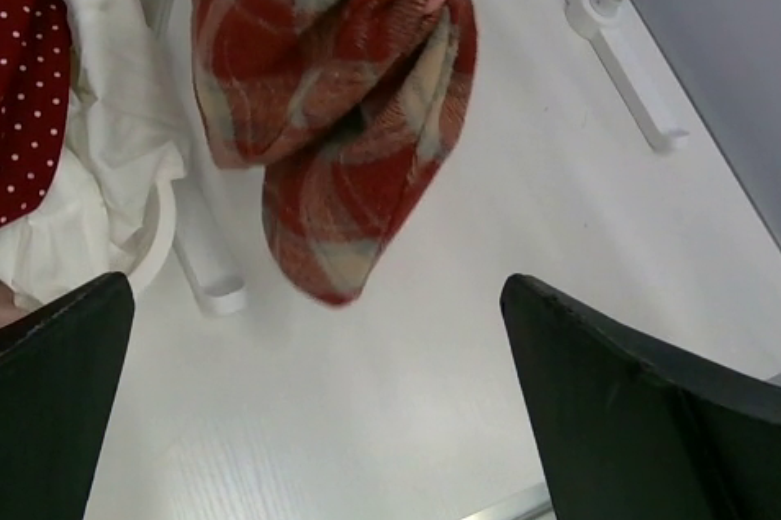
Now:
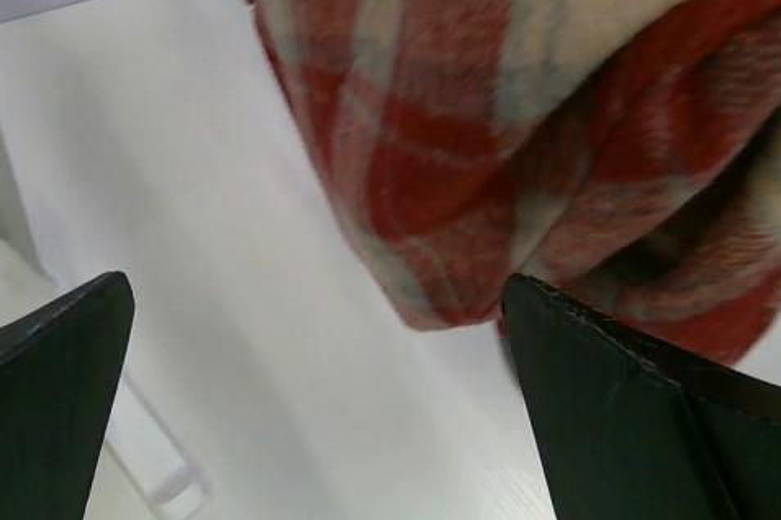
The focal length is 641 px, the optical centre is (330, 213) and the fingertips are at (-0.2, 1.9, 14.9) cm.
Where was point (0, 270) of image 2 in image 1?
[149, 60]
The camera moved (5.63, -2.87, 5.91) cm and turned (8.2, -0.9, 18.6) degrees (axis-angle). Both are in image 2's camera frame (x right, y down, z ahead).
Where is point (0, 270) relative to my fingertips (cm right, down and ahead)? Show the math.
In image 1: (149, 60)
Lens distortion: small
With the camera's turn undone = (149, 60) rotated by (-8.2, 0.9, -18.6) degrees = (139, 215)
Parallax in x = 139 - 0 = 139 px
Pixels from centre = 139 - 330 = -191 px
Depth = (focal length × move right - pixels from centre × move ahead) / parallax = (641 × 5.63 - (-191) × 5.91) / 139 = (3608.83 - (-1128.81)) / 139 = 4737.64 / 139 = 34.1 cm
Right of the camera ≈ -17.7 cm
Down from the camera ≈ 3.1 cm
From the fingertips = (right, down, depth) - fingertips = (-17.7, 3.1, 34.1) - (-0.2, 1.9, 14.9) = (-17.5, 1.2, 19.2) cm
Between the fingers? no
